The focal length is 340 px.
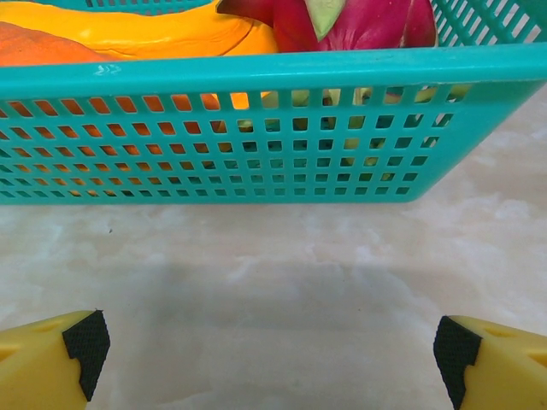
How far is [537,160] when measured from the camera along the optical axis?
0.682ft

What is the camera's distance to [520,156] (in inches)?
8.30

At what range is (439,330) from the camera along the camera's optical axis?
9.3cm

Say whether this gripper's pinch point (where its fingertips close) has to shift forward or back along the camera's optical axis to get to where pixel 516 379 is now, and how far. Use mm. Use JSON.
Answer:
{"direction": "back", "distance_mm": 28}

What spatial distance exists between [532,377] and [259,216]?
14.7 centimetres

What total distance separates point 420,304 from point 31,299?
0.195 metres

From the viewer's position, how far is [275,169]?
6.29 inches

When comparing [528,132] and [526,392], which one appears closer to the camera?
[526,392]

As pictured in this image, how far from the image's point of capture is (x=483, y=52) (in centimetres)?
9.3

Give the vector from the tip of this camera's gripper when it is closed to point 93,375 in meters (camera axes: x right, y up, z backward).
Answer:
(-0.048, -0.011, 0.003)

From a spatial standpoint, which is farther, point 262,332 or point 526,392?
point 262,332

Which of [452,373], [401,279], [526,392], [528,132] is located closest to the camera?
[526,392]

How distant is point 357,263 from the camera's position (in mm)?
172

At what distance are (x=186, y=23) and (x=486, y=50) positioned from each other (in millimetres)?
185

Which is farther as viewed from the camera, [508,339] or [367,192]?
[367,192]

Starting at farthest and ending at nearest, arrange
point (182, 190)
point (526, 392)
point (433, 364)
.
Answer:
1. point (182, 190)
2. point (433, 364)
3. point (526, 392)

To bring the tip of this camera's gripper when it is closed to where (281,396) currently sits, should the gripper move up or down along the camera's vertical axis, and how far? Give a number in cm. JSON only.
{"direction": "down", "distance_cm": 4.3}

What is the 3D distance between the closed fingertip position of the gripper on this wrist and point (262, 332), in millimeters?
64

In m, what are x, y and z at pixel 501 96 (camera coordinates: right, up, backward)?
(0.078, 0.037, -0.112)

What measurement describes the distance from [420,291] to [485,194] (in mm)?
80

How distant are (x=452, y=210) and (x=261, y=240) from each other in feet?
0.357

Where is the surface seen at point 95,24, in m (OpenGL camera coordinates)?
(-0.108, 0.115, -0.208)

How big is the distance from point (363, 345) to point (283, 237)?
68 millimetres

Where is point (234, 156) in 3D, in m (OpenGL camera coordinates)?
(-0.015, 0.023, -0.150)

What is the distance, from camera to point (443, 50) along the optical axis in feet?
0.311

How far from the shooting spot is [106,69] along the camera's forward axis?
0.334 ft

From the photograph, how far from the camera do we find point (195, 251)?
184 millimetres
